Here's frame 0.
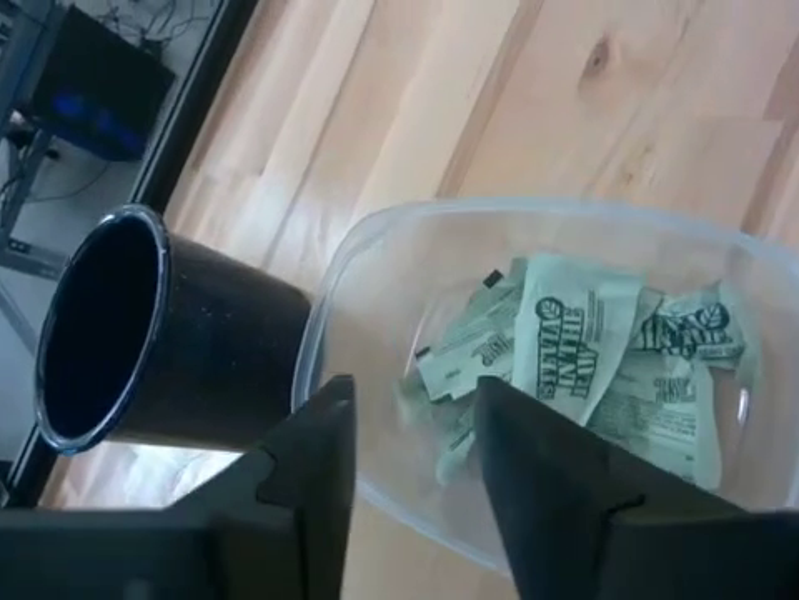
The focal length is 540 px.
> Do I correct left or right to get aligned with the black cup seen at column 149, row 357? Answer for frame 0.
left
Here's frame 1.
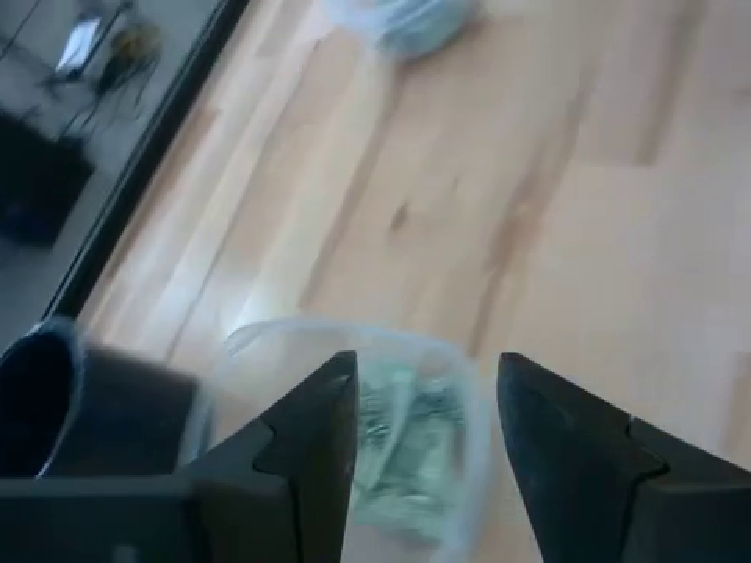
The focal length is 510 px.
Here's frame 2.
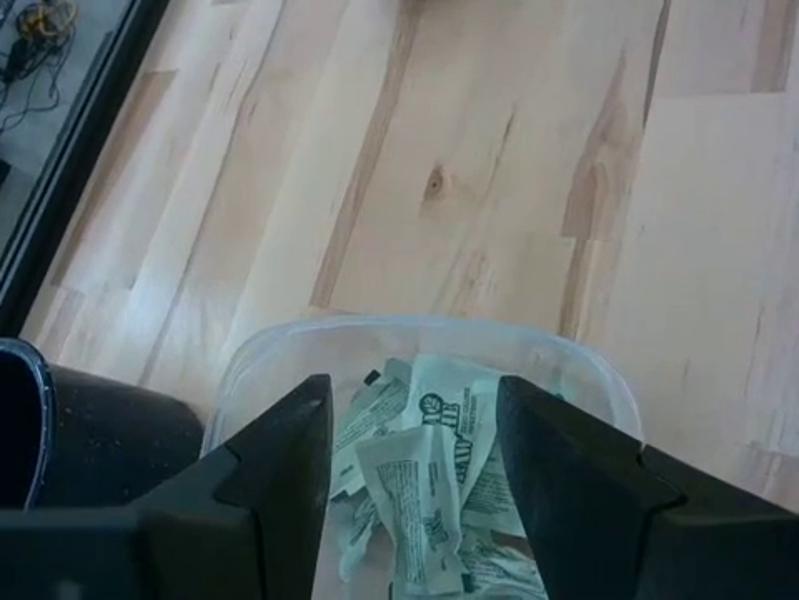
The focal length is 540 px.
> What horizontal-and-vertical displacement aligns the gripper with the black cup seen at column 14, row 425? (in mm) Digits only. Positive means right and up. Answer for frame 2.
[-169, -77]
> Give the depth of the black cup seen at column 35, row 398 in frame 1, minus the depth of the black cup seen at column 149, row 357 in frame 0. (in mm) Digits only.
104
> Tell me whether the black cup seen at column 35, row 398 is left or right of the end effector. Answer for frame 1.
left
